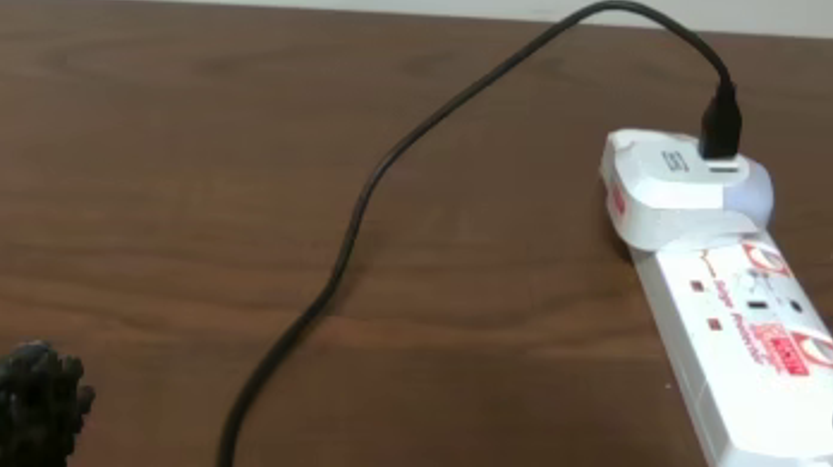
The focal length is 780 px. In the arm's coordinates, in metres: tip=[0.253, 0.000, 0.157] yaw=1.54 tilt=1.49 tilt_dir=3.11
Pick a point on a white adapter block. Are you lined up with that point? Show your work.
White adapter block: pixel (678, 183)
Spot straight below the gripper: below the picture
Offset right in the picture ≈ 0.105 m
Offset up in the picture ≈ 0.218 m
Picture right, in the arm's axes = (cos(yaw), sin(yaw)) = (cos(1.54), sin(1.54)) = (0.031, 1.000)
Picture up, in the arm's axes = (-sin(yaw), cos(yaw)) = (-1.000, 0.031)
Move = offset right * picture right + offset up * picture up = 0.105 * (0.031, 1.000) + 0.218 * (-1.000, 0.031) = (-0.215, 0.112) m
New position = tip + move = (0.253, 0.000) + (-0.215, 0.112) = (0.038, 0.112) m
Distance to move = sqrt((-0.215)^2 + 0.112^2) = 0.242 m
Lined up (within 0.02 m)? 0.242 >= 0.02, so no
